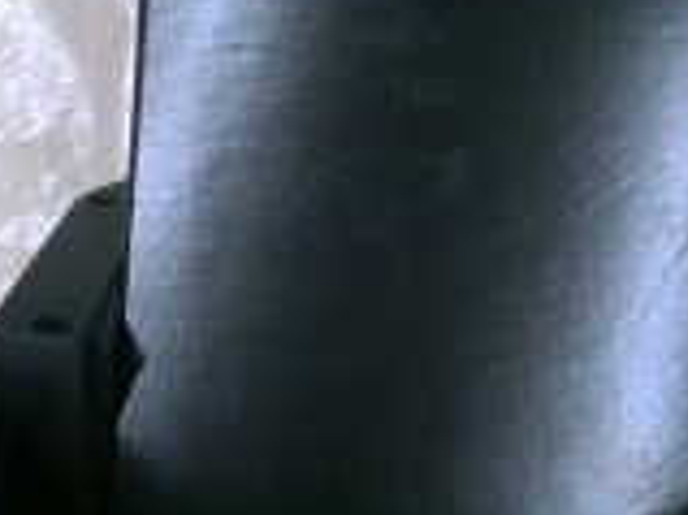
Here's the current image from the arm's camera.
What depth would a depth sensor at the camera report for the box @ <434, 166>? Answer: roughly 8.5 centimeters
Need depth of pixel <175, 101> from the camera. Answer: roughly 8.6 centimeters
depth from camera for pixel <67, 499> Answer: roughly 7.9 centimeters
Tell me how far into the scene pixel <106, 209> sits, measured from the camera. Answer: roughly 9.8 centimeters
Say the depth of pixel <227, 218>. Answer: roughly 8.4 centimeters
How much distance separates the camera from pixel <413, 235>? Answer: roughly 8.3 centimeters
